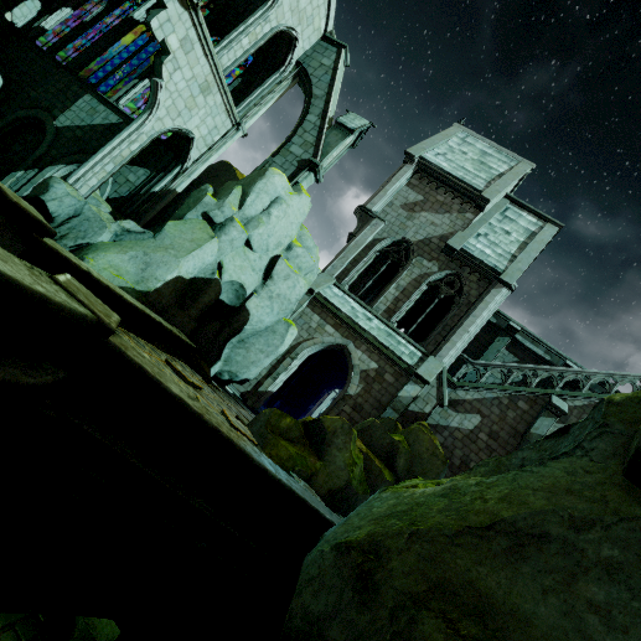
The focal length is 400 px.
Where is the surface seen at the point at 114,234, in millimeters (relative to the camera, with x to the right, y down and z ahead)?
(-7187, -2982, 13513)

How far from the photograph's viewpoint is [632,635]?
2.86 m

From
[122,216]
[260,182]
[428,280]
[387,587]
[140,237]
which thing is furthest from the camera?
[428,280]

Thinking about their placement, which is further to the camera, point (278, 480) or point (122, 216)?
point (122, 216)

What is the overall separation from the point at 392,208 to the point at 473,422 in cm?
1179

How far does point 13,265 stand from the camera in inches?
138

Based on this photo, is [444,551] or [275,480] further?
[275,480]

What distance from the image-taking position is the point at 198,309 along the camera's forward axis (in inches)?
557

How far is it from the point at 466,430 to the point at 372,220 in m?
11.6

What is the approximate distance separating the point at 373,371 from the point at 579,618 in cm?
1534

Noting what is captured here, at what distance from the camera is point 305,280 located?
59.2 ft

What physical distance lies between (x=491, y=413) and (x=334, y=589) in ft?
55.5

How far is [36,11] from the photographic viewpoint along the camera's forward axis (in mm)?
22590

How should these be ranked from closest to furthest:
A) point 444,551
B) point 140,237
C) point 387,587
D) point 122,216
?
point 387,587 → point 444,551 → point 140,237 → point 122,216

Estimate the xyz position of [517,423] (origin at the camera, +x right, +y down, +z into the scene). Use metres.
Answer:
(8.92, 4.67, 18.44)

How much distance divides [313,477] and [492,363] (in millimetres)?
11786

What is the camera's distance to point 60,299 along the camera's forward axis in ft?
12.6

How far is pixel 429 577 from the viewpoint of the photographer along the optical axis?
366cm

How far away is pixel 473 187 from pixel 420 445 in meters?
14.1

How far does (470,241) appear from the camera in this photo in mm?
20923

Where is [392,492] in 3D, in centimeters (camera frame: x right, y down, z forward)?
(95, 230, 534)

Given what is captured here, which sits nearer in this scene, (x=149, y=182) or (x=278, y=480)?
(x=278, y=480)

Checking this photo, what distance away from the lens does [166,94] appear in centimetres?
1468
